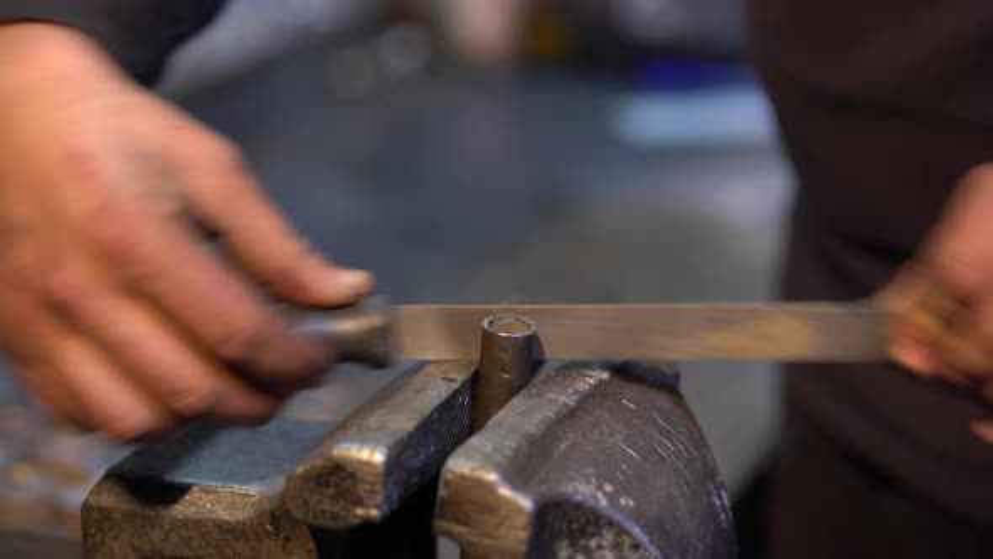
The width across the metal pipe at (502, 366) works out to 2 cm.
